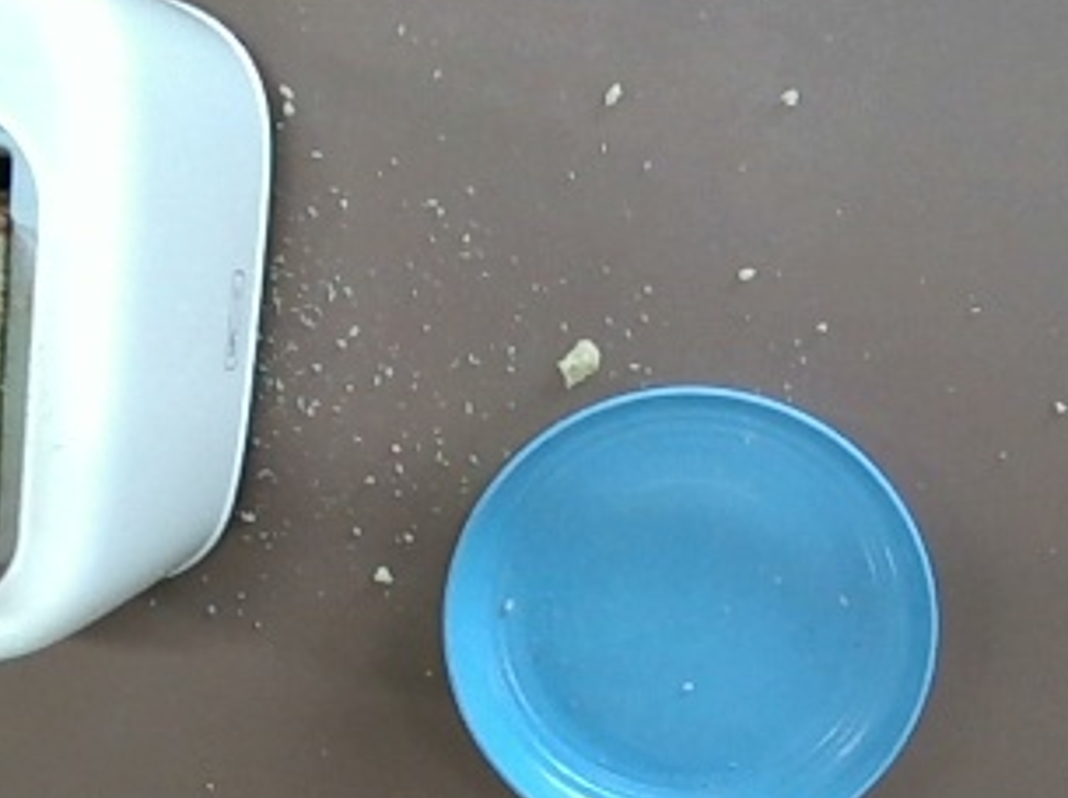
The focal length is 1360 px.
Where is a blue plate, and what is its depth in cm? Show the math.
Position in the image: (691, 593)
Opposite edges: (446, 624), (936, 624)
Span in the image = 936 - 446 = 490 px
Actual span ~ 19.8 cm
Distance = focal length * actual span / span in the image = 1360 * 19.8 / 490 = 55.0 cm
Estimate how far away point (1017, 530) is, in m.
0.555
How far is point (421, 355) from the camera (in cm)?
55.5
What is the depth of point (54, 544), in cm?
41.4
